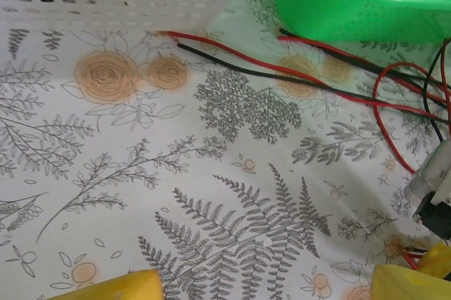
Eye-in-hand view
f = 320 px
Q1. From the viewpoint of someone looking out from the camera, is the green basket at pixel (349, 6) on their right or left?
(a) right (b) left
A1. (a) right

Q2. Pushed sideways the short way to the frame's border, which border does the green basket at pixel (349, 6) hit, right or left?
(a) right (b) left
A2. (a) right

